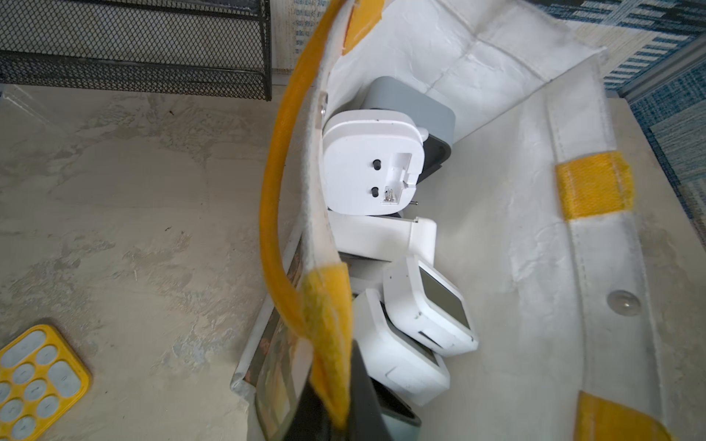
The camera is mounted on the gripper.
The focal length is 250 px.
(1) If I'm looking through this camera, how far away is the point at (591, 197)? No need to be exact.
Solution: 15 centimetres
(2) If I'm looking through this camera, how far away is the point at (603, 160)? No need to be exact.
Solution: 15 centimetres
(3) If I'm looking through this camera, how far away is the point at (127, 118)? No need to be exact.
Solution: 34 centimetres
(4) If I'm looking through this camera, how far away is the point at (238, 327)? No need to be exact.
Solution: 28 centimetres
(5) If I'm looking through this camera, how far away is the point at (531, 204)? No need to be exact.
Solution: 17 centimetres
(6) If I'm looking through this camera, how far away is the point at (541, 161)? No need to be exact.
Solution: 17 centimetres
